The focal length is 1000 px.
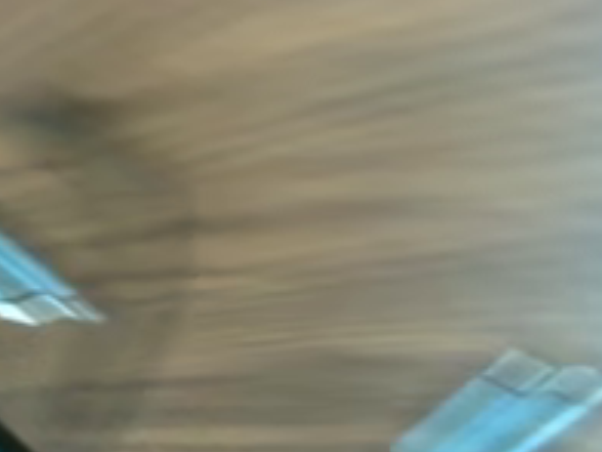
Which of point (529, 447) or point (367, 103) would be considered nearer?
point (529, 447)

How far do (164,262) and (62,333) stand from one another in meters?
0.039

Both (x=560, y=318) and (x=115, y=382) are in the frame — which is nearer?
(x=560, y=318)

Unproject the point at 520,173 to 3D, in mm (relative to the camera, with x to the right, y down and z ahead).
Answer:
(38, -9, 180)

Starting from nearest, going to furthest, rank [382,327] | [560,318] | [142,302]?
[560,318]
[382,327]
[142,302]

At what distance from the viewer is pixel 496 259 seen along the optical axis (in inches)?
7.16

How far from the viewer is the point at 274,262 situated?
210mm

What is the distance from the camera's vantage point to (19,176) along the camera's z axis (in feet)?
0.851

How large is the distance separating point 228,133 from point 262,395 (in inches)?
2.24

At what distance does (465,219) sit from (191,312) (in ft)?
0.225

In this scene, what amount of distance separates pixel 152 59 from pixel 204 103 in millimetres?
20

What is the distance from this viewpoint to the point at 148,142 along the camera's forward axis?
0.233m

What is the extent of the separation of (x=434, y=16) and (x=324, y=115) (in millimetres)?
29

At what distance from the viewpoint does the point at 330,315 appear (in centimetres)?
20.2

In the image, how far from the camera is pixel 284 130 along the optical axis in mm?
211

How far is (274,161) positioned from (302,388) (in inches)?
1.88

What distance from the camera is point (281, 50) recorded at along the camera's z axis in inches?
8.37

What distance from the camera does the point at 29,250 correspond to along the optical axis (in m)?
0.256

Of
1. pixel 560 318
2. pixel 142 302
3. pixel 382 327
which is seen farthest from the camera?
pixel 142 302

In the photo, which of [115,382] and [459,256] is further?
[115,382]

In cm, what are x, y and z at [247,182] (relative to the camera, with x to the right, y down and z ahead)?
(-1.2, -0.9, 21.6)

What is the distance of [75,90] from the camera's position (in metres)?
0.249

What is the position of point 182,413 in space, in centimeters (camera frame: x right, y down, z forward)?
(-2.7, 4.3, 22.3)
